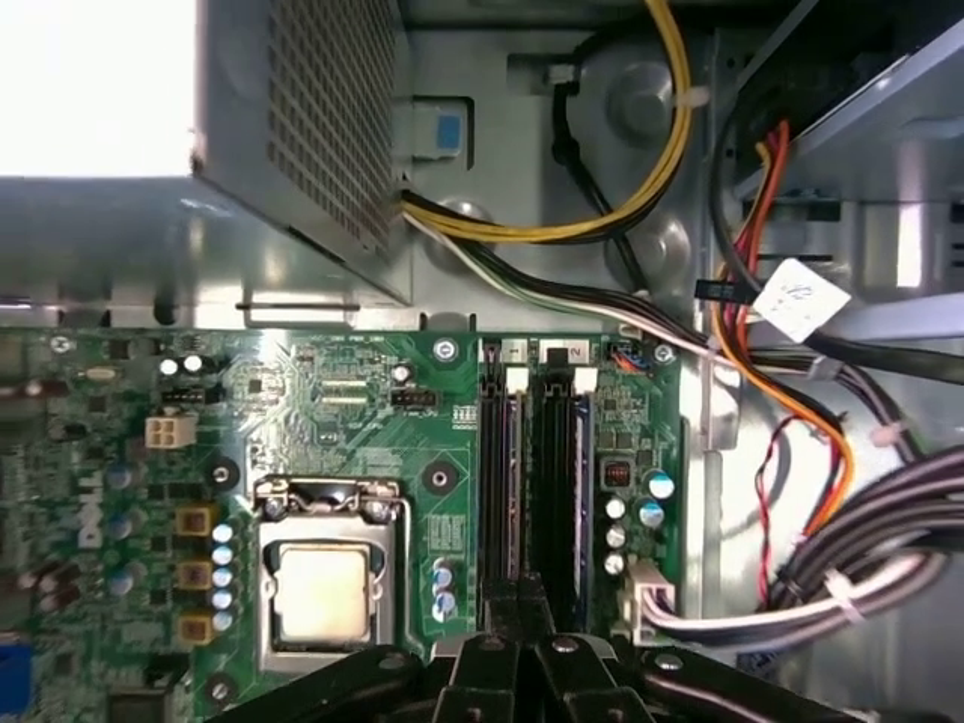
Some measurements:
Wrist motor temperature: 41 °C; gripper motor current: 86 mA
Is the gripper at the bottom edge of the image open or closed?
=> The gripper appears to be closed, with its fingertips together.
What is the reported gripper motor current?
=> 86 mA
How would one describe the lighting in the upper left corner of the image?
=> The upper left corner is overexposed and appears almost pure white.
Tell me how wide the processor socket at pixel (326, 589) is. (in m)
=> About 0.031 meters, judging by the image.
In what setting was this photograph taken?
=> Inside an open computer case
